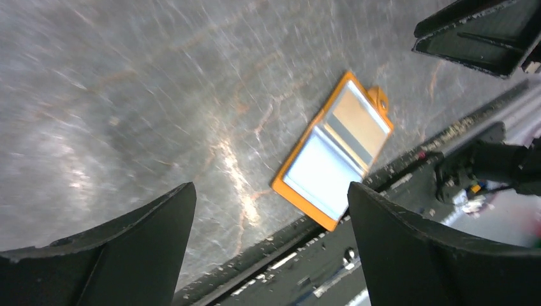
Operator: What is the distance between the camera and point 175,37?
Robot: about 0.226 m
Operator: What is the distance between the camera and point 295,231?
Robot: about 0.313 m
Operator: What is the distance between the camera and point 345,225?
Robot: about 0.345 m
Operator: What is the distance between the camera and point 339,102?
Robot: about 0.307 m
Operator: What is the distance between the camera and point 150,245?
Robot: about 0.093 m
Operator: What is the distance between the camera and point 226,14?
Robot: about 0.244 m
